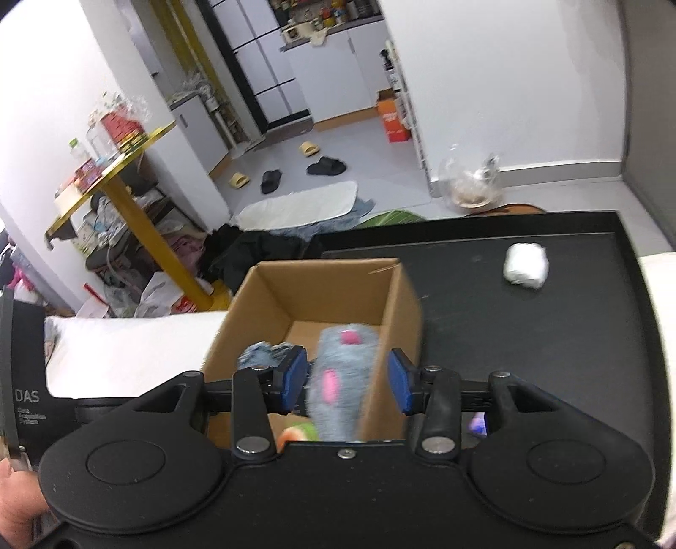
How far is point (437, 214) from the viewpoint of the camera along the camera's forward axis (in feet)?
3.604

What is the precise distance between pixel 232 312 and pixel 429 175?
1.051m

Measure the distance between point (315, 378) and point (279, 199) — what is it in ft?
4.714

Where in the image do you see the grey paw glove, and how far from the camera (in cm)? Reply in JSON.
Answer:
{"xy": [342, 372], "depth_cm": 19.8}

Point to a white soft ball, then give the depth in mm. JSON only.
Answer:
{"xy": [526, 265], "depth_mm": 267}

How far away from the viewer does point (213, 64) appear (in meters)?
2.103

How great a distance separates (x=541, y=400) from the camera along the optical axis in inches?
2.79

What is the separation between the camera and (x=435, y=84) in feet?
2.800

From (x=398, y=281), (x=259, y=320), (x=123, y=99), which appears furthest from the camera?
(x=123, y=99)

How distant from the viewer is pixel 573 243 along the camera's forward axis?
284 millimetres

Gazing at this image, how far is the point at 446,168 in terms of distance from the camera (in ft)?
3.158

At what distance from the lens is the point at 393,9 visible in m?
0.682

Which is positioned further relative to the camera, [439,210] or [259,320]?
[439,210]

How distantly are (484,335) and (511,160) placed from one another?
3.276 ft

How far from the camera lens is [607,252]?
0.848ft

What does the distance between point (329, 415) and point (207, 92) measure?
9.014 ft

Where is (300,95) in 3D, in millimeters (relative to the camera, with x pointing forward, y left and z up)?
(2350, 408, 1571)

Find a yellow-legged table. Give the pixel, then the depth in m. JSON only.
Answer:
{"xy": [136, 217], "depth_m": 0.807}

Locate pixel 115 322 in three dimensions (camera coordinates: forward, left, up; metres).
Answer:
(0.521, 0.485, -0.091)

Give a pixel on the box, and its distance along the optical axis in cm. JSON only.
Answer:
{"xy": [320, 291], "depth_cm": 29.7}

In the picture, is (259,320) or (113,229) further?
(113,229)

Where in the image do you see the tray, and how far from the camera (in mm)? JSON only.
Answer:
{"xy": [549, 338], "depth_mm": 240}
